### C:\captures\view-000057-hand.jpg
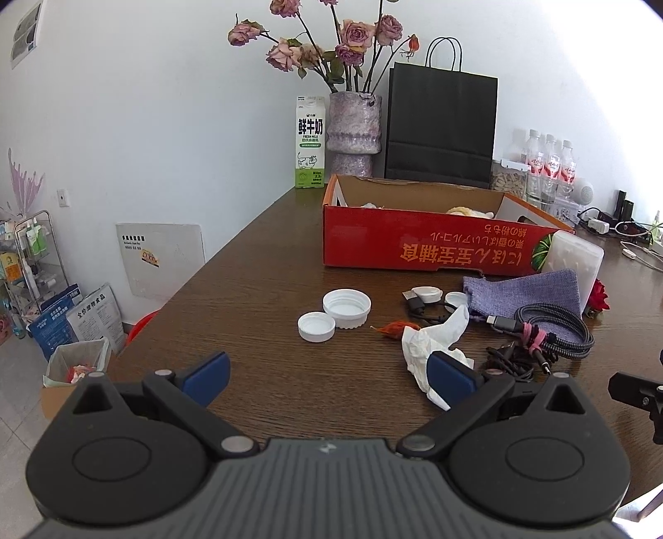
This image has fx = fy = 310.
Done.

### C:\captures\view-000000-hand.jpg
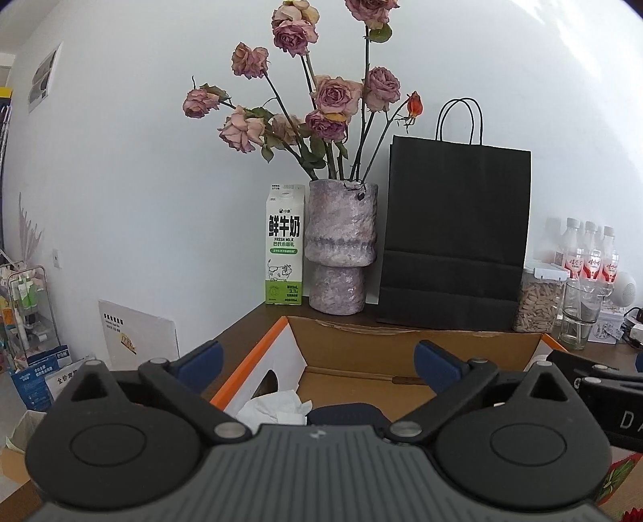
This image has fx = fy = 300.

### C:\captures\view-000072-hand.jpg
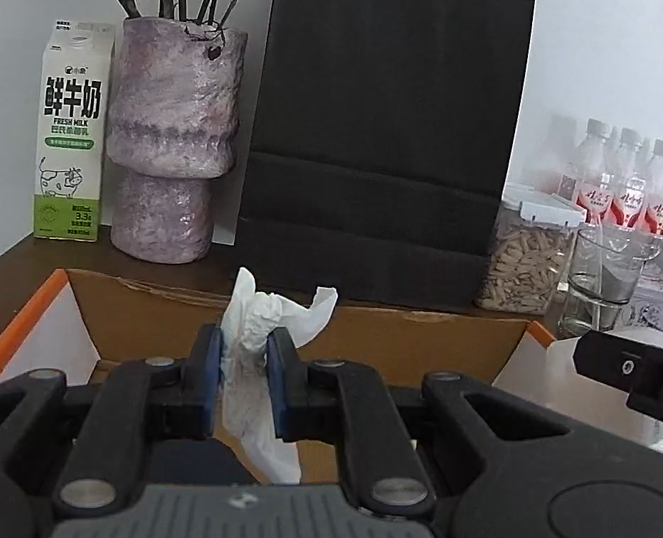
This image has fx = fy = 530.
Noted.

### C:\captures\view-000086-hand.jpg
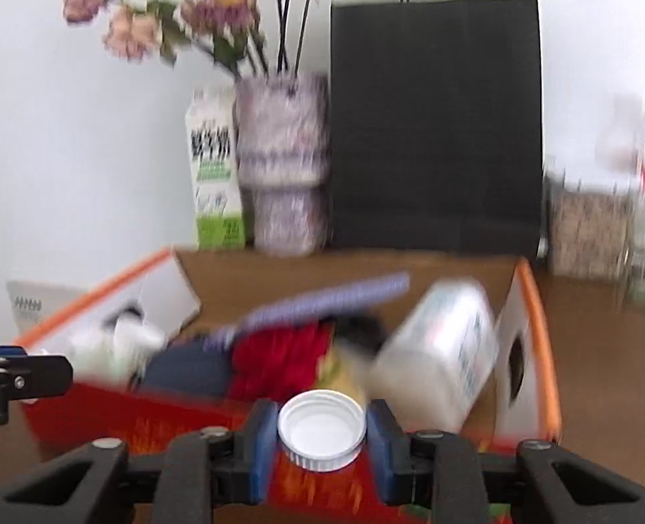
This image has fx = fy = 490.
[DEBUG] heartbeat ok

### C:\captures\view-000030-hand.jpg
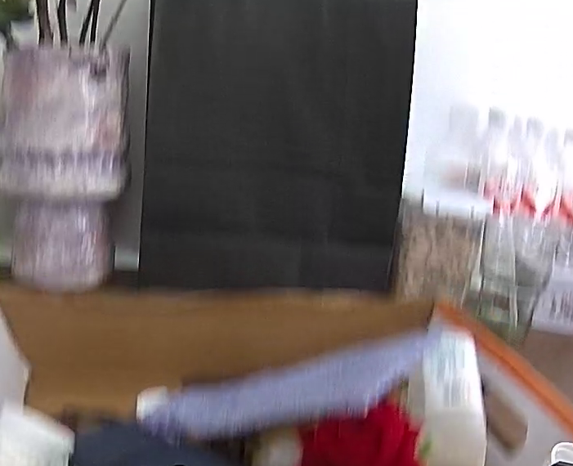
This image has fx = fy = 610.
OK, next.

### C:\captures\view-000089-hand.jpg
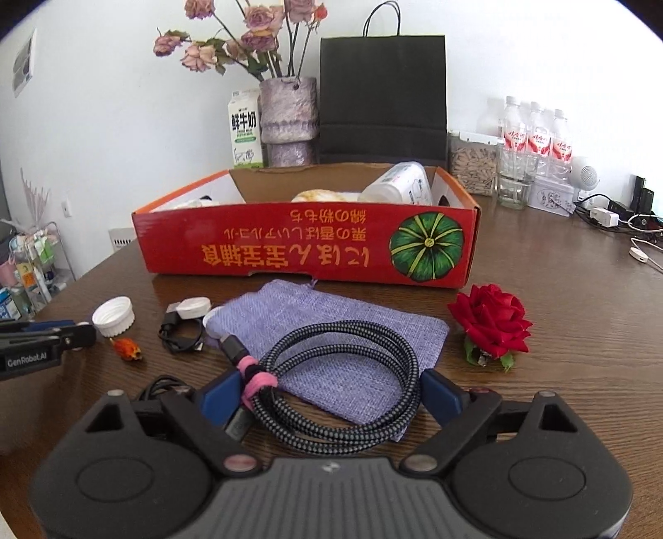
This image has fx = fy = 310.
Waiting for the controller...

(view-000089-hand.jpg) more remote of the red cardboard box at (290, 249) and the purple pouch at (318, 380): red cardboard box
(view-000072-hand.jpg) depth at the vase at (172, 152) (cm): 47.1
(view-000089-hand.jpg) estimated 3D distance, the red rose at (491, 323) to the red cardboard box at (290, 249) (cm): 16.7
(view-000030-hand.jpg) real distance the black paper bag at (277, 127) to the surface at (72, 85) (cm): 19.7
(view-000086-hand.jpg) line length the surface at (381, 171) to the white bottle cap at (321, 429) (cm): 48.8
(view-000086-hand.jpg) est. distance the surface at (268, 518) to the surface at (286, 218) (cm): 46.8
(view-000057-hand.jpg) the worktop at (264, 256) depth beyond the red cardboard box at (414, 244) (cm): 5.4
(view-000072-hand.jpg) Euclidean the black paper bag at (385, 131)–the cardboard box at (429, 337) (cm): 22.1
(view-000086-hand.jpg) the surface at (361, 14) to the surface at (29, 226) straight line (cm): 93.3
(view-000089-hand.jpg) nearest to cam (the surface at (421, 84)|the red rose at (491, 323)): red rose at (491, 323)
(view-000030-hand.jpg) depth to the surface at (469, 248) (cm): 65.6
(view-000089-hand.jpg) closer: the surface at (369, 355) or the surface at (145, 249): surface at (369, 355)
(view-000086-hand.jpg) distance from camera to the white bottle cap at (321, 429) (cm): 13.0
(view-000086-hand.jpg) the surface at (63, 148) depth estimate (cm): 92.8
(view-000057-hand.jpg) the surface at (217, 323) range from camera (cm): 26.3
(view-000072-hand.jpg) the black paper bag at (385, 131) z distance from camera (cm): 49.6
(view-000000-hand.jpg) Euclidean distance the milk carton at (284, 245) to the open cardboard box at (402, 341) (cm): 31.5
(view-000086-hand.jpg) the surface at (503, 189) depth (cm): 53.4
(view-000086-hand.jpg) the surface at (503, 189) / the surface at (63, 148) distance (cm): 86.4
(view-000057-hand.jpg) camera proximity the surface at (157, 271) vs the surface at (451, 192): surface at (451, 192)
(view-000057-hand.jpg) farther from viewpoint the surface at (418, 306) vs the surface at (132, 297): surface at (132, 297)
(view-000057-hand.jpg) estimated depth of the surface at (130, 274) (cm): 111.9
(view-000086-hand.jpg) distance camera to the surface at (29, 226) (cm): 105.2
